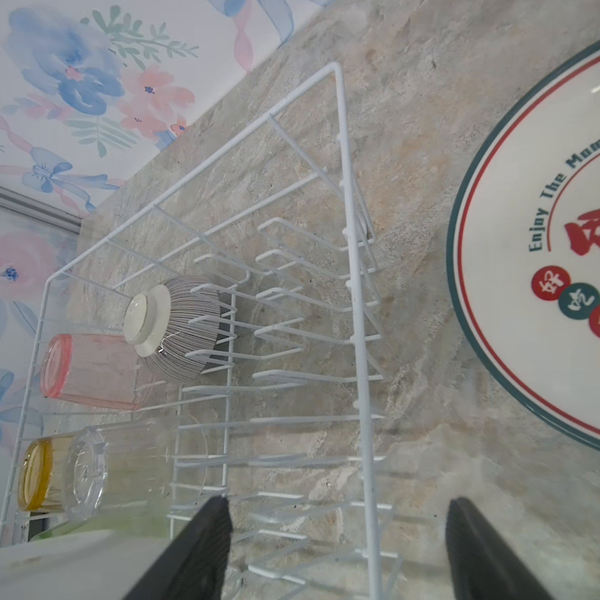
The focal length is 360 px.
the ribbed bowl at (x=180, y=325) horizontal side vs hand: left
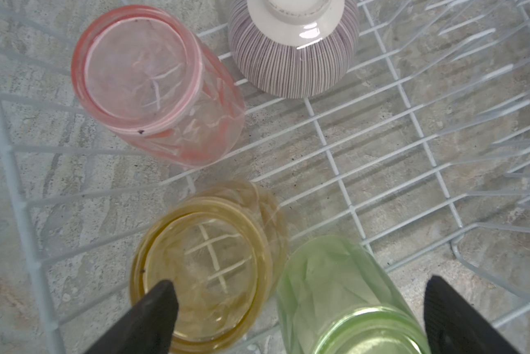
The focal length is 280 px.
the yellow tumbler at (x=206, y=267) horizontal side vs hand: left
